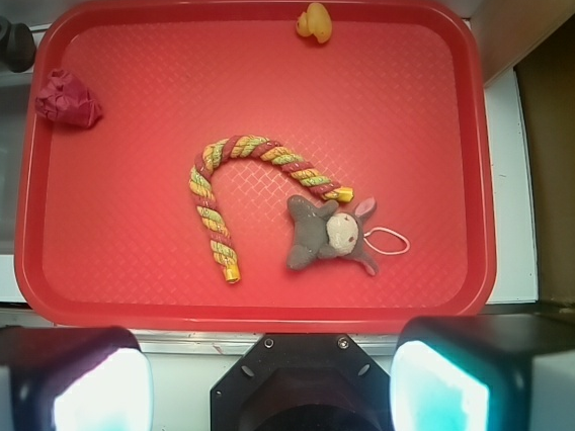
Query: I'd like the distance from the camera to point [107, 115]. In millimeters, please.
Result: around 301 mm
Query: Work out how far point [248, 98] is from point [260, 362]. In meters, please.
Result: around 0.234 m
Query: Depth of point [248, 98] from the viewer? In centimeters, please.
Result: around 31.0 cm
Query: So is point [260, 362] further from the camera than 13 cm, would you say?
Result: yes
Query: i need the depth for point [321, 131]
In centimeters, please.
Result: around 31.0 cm
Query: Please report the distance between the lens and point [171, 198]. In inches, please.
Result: around 11.6 in
